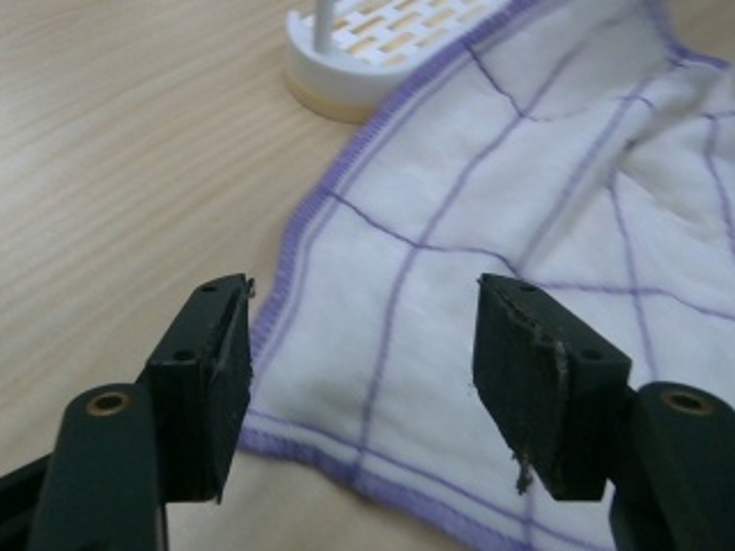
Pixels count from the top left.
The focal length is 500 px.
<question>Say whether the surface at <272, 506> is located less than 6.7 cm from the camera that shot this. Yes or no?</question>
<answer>No</answer>
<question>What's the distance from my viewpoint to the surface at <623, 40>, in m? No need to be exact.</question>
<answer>0.27 m</answer>
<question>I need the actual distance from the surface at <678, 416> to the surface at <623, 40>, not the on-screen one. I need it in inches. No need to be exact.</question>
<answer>10 in</answer>
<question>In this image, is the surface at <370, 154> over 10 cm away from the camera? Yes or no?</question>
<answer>Yes</answer>
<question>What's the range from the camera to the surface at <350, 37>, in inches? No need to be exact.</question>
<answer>9 in</answer>
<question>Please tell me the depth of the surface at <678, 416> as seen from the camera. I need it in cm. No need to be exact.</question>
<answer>7 cm</answer>
